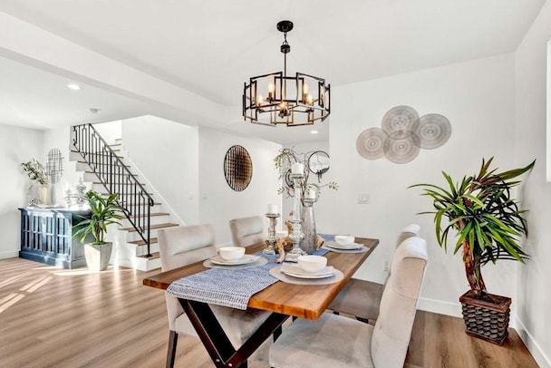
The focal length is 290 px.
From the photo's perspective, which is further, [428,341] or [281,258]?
[428,341]

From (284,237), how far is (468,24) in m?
2.16

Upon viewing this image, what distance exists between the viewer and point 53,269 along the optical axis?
444 centimetres

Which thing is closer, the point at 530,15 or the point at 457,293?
the point at 530,15

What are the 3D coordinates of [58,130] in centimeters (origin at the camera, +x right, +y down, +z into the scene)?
(-417, -102, 559)

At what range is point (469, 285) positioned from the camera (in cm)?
249

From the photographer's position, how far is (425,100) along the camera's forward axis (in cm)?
303

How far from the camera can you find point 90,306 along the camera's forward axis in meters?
2.98

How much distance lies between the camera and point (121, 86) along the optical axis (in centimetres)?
301

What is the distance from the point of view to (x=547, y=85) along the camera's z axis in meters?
1.96

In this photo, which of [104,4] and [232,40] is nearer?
[104,4]

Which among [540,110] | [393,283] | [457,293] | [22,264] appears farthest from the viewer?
[22,264]

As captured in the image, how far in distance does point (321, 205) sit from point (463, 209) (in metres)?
1.65

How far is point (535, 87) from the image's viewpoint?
2208mm

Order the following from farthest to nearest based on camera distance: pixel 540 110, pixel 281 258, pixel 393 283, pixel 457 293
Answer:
1. pixel 457 293
2. pixel 540 110
3. pixel 281 258
4. pixel 393 283

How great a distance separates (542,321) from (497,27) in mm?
2194

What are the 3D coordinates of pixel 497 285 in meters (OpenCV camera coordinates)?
(2.05, 0.94, 2.69)

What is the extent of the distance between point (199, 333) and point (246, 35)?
2.20 metres

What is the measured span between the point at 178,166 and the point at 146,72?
7.64 ft

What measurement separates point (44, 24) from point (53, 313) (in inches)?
102

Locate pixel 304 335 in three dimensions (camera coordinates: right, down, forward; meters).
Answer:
(0.15, 0.76, 1.45)

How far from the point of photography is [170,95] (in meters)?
3.61

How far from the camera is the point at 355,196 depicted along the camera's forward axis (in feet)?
11.1
